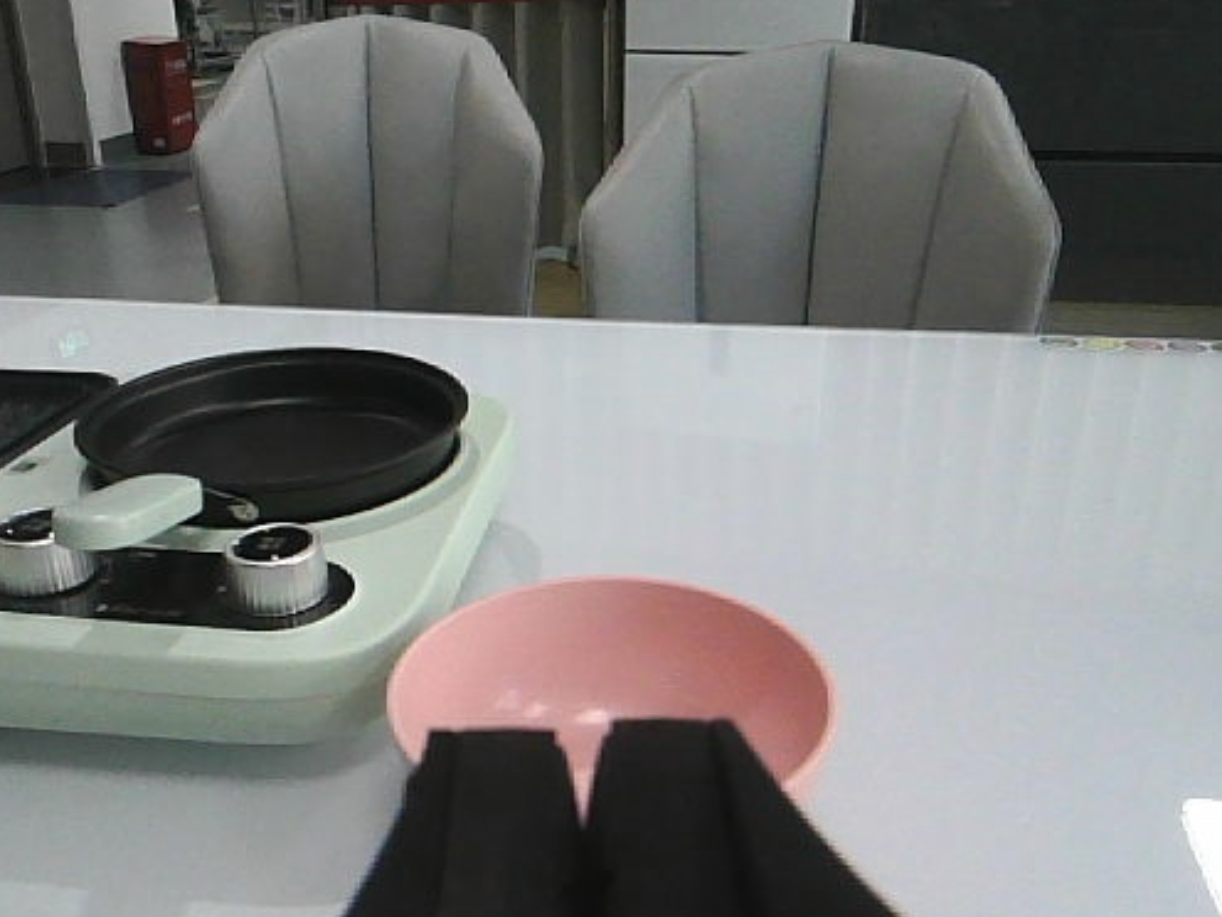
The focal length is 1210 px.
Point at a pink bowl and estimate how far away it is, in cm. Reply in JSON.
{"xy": [570, 656], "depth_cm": 41.4}
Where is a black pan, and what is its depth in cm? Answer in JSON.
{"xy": [296, 435], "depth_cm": 55.6}
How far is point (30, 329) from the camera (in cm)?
90.2
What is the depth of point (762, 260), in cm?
133.4
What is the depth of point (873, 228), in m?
1.291
